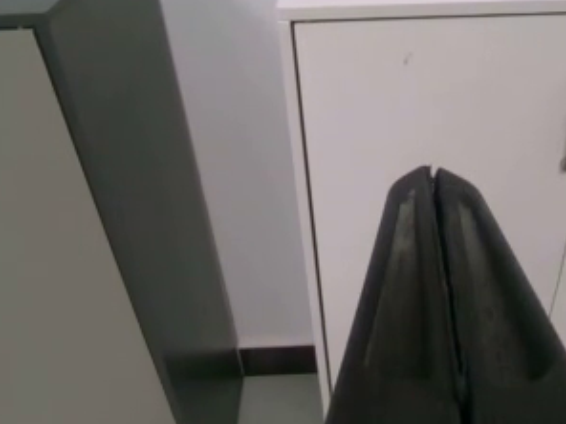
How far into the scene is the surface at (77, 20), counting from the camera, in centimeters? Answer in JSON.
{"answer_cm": 54.3}
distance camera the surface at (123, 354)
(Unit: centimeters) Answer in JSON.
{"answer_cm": 72.1}
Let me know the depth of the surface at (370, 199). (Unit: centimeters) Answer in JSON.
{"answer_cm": 56.8}
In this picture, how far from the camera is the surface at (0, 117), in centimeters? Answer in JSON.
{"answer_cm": 54.4}
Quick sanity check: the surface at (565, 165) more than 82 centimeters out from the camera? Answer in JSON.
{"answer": false}
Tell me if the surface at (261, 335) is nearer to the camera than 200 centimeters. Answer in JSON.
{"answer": true}
